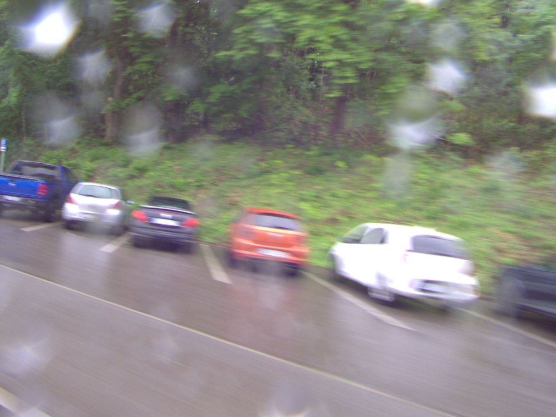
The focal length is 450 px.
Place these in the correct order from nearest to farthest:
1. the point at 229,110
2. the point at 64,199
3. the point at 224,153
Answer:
the point at 64,199 → the point at 224,153 → the point at 229,110

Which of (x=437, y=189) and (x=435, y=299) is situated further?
(x=437, y=189)

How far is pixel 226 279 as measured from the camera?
29.1ft

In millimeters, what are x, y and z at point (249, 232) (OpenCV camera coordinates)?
(-655, 520, 10202)

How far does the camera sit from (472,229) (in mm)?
14994

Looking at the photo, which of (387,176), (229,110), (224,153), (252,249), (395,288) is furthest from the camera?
(229,110)

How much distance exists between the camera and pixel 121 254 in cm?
1029

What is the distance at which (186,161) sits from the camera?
23045 millimetres

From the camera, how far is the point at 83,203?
13525 millimetres

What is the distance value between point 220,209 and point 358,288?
864 centimetres

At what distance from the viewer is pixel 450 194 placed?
57.2 feet

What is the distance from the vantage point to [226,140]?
30395mm

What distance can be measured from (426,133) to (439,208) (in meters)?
29.7

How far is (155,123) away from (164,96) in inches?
72.1

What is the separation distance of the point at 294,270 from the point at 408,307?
332cm

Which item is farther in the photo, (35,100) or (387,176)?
(35,100)

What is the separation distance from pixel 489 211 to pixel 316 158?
8.44 meters

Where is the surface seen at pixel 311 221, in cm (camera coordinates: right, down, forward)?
(119, 45, 1609)

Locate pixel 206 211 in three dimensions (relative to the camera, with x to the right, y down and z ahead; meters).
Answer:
(-2.77, 0.09, 17.30)

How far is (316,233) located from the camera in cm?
1527

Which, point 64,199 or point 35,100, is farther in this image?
point 35,100

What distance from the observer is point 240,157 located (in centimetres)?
2252

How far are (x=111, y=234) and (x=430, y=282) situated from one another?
390 inches
